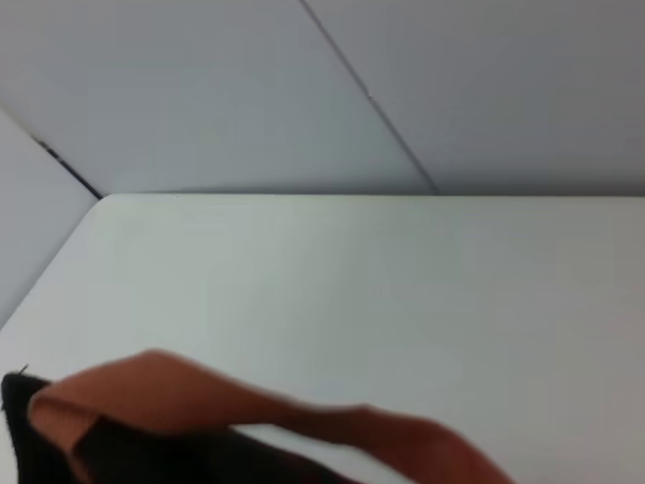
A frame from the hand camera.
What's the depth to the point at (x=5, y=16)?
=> 0.641 m
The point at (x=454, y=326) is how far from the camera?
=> 0.482 m
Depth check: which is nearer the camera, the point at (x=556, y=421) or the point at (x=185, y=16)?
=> The point at (x=556, y=421)
